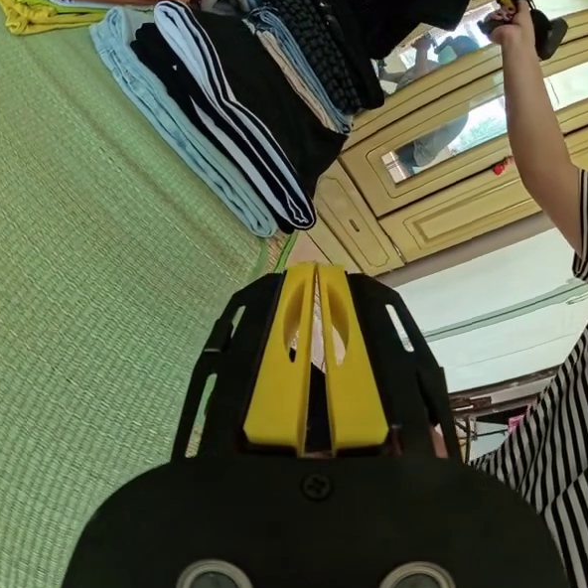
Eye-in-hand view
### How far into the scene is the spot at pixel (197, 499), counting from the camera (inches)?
Roughly 1.9 inches.

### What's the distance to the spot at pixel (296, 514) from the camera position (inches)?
Roughly 1.8 inches.

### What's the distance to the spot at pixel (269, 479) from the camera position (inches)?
Roughly 2.0 inches.

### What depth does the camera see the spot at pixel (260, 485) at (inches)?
Roughly 2.0 inches.

